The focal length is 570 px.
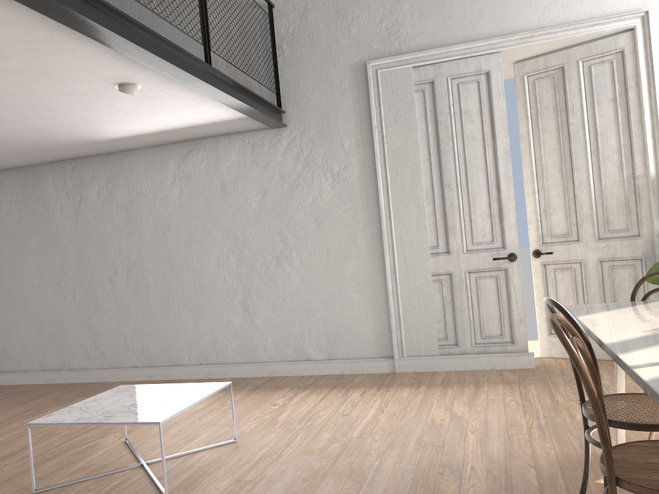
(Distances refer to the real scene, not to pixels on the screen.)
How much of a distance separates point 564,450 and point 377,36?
154 inches

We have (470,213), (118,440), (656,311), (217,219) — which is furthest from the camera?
(217,219)

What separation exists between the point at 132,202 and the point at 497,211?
3.75 m

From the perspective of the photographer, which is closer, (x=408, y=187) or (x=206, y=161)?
(x=408, y=187)

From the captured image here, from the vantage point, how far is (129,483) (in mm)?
3196

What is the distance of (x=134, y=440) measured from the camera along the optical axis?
3979mm

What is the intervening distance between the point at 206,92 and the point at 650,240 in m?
3.80

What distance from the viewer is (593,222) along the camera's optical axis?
506cm

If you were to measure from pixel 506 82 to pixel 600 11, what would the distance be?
39964mm

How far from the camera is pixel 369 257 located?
5.42 m

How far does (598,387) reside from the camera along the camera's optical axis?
194 cm

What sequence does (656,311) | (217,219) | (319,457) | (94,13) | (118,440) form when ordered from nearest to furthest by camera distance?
(656,311) → (94,13) → (319,457) → (118,440) → (217,219)

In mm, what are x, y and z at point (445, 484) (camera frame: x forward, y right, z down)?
(2802, 567, 1140)

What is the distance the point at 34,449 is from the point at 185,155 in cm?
311

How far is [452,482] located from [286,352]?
3.04 metres

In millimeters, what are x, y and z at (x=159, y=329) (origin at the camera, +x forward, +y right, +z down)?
(6052, -1798, 825)

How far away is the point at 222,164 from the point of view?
580 centimetres

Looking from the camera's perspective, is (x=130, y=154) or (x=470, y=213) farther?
(x=130, y=154)

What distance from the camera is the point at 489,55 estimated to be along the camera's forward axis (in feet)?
16.7

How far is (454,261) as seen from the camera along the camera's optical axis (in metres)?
5.23

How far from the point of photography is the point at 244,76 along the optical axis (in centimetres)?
572

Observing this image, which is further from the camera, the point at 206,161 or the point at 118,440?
the point at 206,161

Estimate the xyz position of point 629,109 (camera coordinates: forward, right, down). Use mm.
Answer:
(4824, 2538, -1203)
